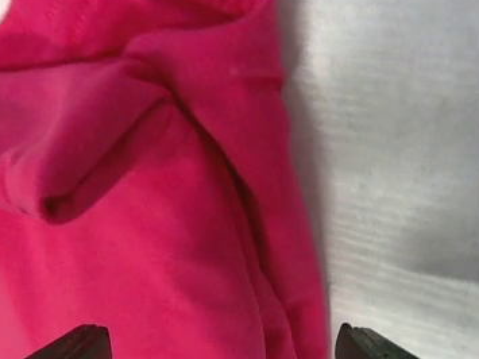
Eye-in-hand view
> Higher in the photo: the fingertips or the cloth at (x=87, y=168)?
The cloth at (x=87, y=168) is higher in the photo.
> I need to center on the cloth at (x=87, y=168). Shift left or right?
The cloth at (x=87, y=168)? left.
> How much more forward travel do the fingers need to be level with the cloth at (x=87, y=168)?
12 mm more.
